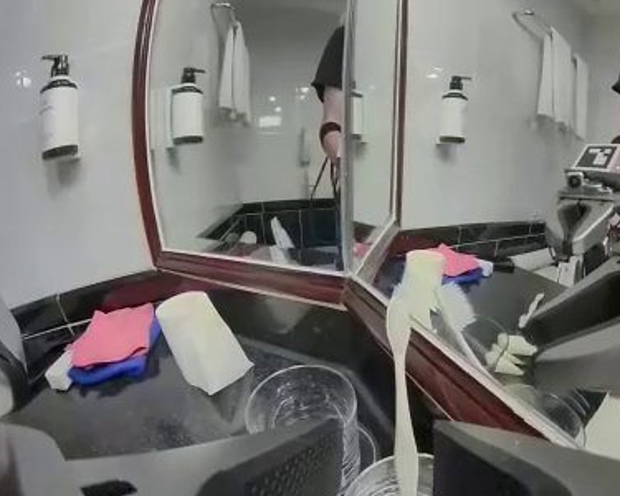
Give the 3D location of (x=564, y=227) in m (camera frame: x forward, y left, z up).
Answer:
(0.198, -0.293, 0.041)

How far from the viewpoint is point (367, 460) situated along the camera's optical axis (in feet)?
0.551

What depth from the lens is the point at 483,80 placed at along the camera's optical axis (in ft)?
1.802

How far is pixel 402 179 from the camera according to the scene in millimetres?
562

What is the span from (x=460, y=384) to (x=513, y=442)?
5.7cm

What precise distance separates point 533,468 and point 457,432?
37mm

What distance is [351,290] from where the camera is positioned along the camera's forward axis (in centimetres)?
24.0

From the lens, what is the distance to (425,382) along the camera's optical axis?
12.6 cm

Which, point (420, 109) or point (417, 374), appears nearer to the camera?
point (417, 374)

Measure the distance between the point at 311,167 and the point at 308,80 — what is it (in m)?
0.536

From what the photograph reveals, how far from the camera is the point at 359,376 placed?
269mm

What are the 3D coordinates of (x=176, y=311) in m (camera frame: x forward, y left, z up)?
(0.289, 0.160, -0.068)

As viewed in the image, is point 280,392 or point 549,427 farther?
point 280,392

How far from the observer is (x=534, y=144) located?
26.17 inches

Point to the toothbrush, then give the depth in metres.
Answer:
(404, 397), 0.113 metres

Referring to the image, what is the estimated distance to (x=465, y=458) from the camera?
5.1 cm

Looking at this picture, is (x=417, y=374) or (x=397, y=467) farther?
(x=417, y=374)

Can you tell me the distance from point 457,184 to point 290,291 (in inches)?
23.03
